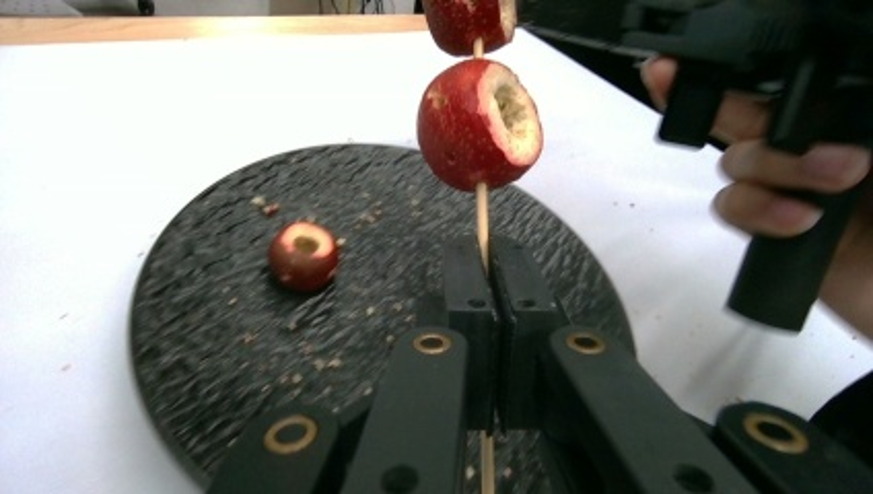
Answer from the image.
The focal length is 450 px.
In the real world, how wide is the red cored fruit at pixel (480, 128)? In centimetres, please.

Around 2.4 centimetres, I'd say.

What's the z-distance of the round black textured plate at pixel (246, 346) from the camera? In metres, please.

It's roughly 0.166 metres from the lens.

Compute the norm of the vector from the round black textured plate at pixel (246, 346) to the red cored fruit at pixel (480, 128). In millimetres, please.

It comes to 130 millimetres.

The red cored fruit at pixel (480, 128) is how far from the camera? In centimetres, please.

The depth is 8.3 centimetres.

